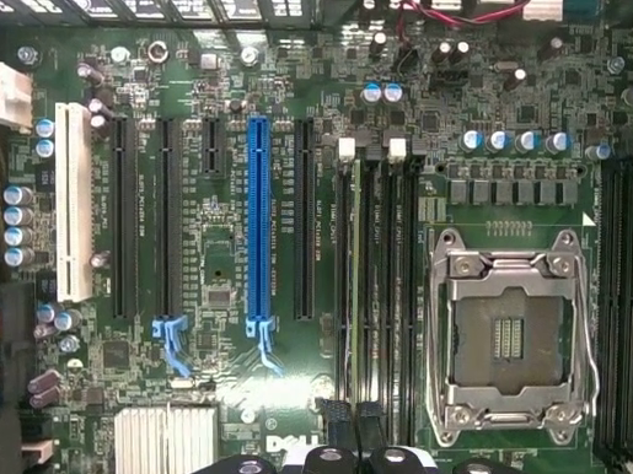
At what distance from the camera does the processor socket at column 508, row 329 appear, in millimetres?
Around 224 mm
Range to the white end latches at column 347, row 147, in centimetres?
Around 20.6 cm
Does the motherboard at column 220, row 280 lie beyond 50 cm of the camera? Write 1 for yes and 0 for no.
0
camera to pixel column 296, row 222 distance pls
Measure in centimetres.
Around 22.2 cm
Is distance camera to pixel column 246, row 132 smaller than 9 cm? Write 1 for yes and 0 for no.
0
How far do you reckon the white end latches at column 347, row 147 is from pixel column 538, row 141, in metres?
Around 0.093 m
